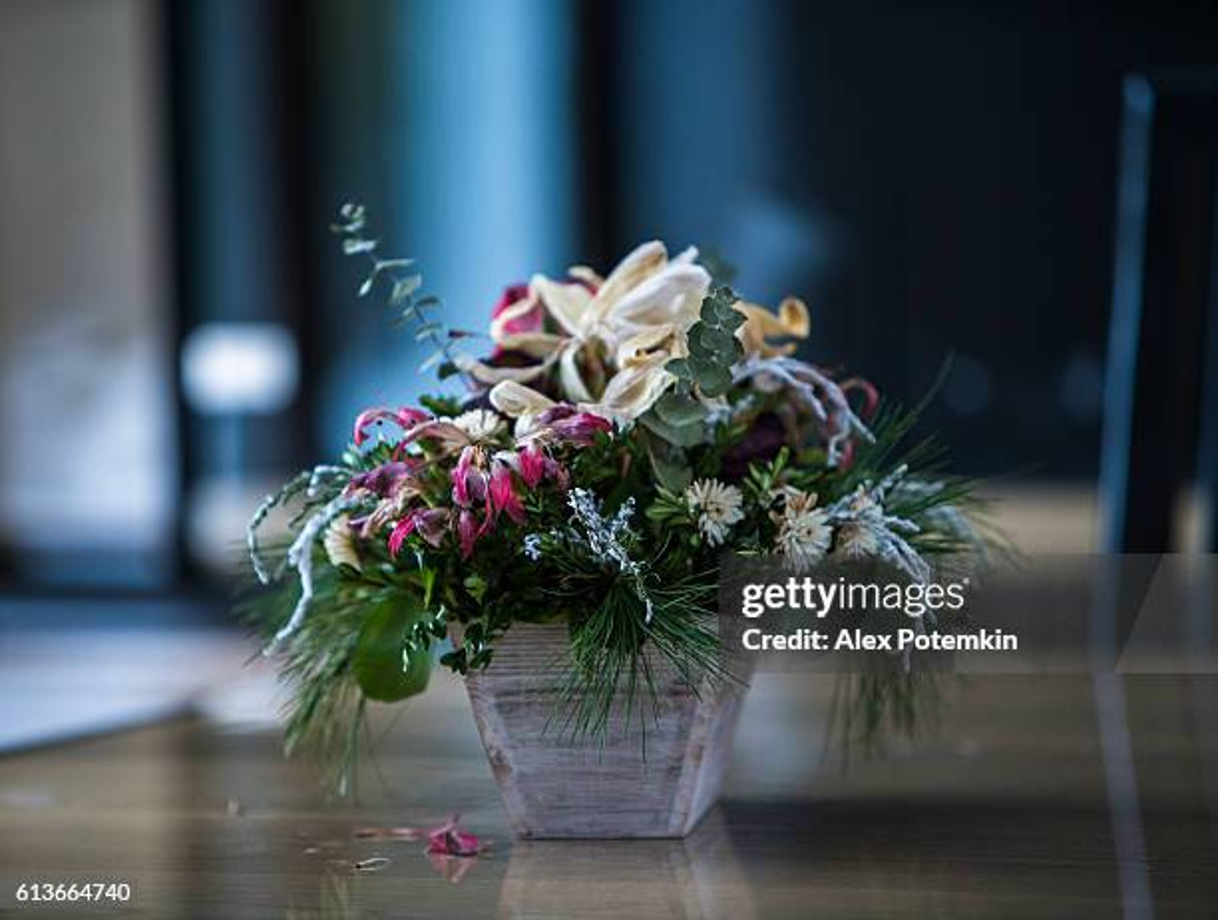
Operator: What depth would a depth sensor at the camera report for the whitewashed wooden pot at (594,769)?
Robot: About 1.22 meters.
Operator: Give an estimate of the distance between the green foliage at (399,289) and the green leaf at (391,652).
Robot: That's roughly 0.18 meters.
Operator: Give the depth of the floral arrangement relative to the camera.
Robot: 1.15 meters, roughly.
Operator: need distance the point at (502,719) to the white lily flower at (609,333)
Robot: That's roughly 0.19 meters.
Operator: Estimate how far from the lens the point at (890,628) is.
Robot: 1.23 meters.
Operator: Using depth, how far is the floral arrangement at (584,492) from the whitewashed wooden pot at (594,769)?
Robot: I'd say 0.15 meters.
